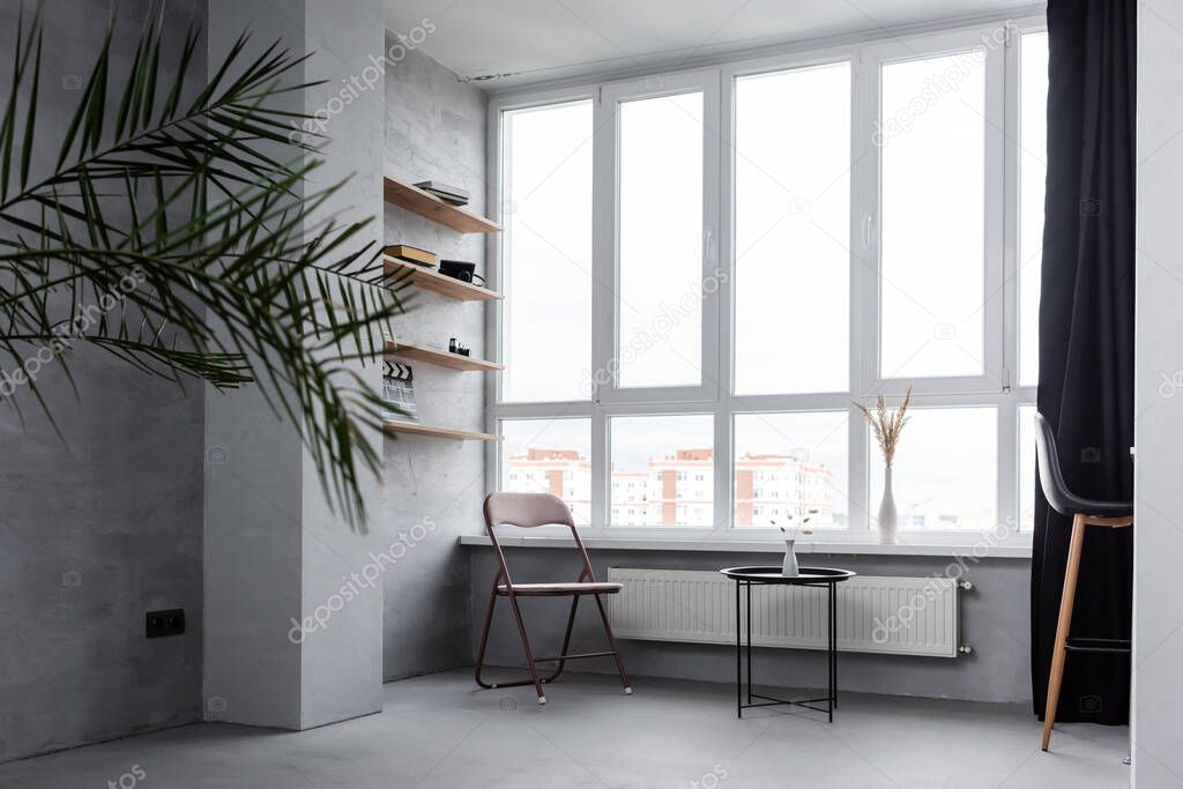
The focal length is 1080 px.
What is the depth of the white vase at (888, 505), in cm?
468.0
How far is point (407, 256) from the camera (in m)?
4.703
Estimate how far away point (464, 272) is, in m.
5.137
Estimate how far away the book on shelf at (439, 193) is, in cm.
502.0
